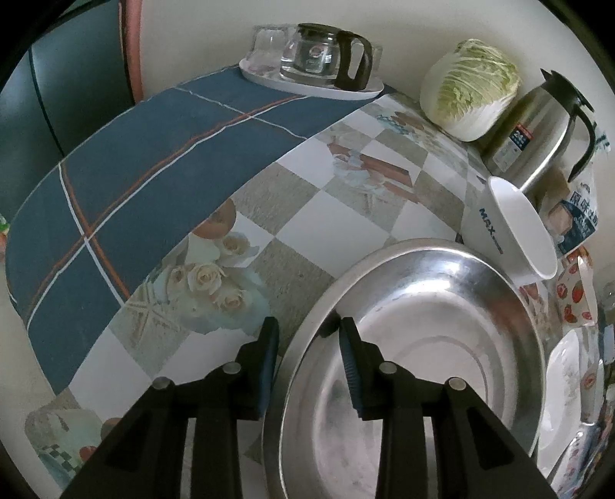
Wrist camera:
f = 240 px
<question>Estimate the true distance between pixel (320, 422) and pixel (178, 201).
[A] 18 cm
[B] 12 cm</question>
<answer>[A]</answer>
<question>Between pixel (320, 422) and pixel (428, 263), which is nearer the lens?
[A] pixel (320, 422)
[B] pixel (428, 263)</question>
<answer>[A]</answer>
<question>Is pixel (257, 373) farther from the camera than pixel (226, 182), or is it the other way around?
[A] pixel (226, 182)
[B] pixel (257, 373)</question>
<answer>[A]</answer>
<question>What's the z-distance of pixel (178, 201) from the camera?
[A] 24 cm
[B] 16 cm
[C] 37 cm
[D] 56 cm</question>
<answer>[B]</answer>
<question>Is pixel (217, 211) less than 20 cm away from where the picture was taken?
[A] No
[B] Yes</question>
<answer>[B]</answer>
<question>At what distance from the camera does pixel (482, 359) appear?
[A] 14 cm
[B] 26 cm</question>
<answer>[A]</answer>
